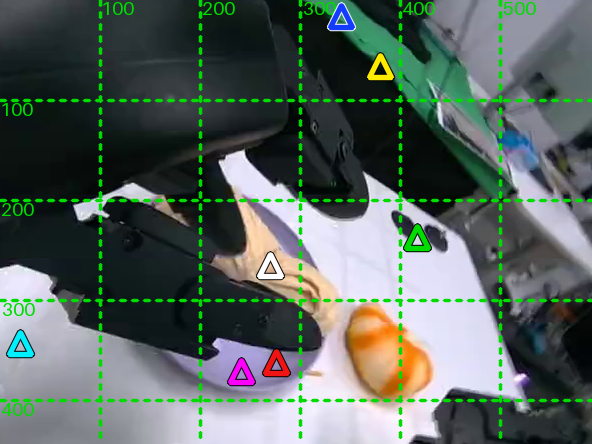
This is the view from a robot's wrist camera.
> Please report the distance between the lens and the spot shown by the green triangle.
approx. 65.1 cm
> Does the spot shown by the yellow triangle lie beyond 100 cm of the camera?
no
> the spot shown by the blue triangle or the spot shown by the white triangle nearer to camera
the spot shown by the white triangle
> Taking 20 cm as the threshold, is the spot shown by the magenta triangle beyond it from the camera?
yes
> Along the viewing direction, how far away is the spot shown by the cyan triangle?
approx. 23.7 cm
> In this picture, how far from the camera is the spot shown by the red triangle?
approx. 33.0 cm
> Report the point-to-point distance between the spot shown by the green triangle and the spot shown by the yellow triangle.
approx. 37.9 cm
